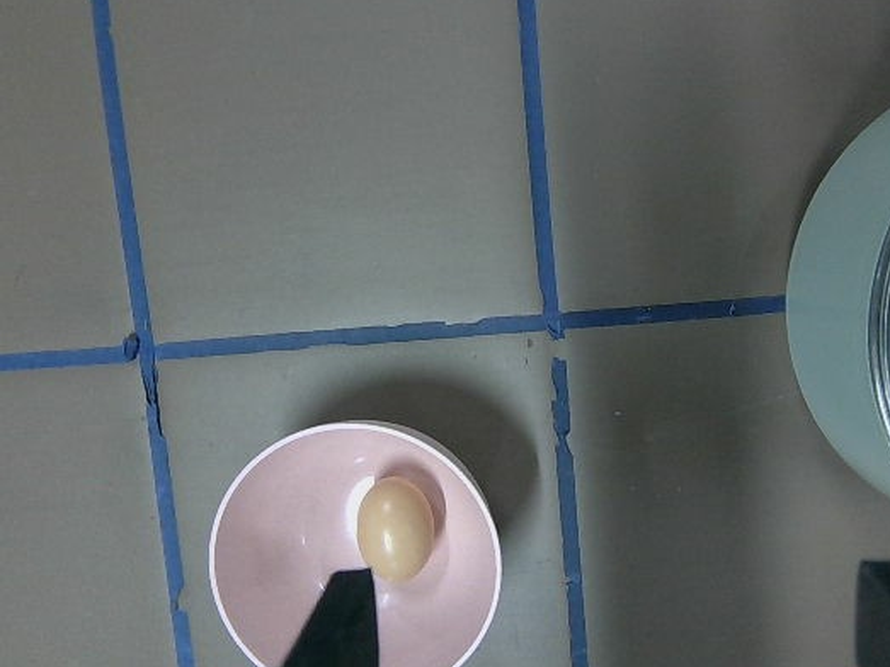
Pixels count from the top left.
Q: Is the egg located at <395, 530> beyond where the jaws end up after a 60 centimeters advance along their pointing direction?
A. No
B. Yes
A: A
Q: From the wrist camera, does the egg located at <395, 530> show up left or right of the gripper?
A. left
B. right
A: A
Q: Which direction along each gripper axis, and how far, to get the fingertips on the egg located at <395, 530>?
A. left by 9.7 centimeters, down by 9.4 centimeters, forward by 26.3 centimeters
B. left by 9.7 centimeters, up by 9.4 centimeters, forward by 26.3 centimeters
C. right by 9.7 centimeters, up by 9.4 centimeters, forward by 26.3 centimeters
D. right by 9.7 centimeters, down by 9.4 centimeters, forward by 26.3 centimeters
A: A
